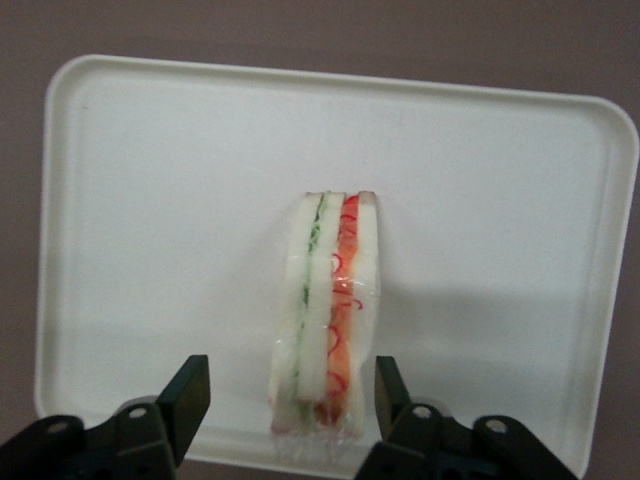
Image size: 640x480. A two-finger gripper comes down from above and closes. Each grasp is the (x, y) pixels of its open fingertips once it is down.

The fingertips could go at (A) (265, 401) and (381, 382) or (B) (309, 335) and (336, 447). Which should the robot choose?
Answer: A

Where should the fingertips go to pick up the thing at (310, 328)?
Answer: [[262, 292], [398, 302]]

